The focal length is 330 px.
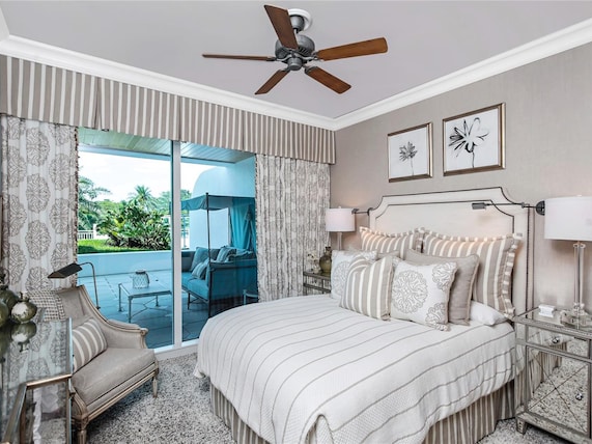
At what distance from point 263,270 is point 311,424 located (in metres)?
2.54

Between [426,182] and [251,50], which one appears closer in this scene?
[251,50]

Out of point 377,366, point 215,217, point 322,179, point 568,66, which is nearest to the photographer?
point 377,366

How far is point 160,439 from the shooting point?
2039mm

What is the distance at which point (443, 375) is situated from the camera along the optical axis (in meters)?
1.78

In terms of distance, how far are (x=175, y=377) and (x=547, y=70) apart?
12.9 feet

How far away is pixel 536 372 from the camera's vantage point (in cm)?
210

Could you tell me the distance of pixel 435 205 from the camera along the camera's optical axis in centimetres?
318

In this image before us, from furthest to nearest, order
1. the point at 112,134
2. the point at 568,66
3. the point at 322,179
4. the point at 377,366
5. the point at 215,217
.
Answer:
the point at 322,179, the point at 215,217, the point at 112,134, the point at 568,66, the point at 377,366

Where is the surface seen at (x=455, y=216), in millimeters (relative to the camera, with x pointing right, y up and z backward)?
(1469, 53, -3016)

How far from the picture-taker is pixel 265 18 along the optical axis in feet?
7.01

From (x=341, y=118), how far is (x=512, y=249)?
2.52 metres

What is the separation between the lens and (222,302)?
12.3 ft

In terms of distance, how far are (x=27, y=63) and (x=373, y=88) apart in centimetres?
296

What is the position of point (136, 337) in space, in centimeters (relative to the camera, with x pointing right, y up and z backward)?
(-125, -90, -253)

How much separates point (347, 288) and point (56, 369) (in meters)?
1.86

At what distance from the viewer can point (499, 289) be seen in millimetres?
2468

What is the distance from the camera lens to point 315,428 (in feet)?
4.44

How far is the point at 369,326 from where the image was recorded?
83.6 inches

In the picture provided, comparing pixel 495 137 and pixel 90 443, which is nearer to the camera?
pixel 90 443

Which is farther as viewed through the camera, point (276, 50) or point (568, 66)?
point (568, 66)

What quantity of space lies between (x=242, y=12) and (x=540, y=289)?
2.94 metres

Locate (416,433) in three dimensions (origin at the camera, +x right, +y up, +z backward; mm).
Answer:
(569, -998, -1548)
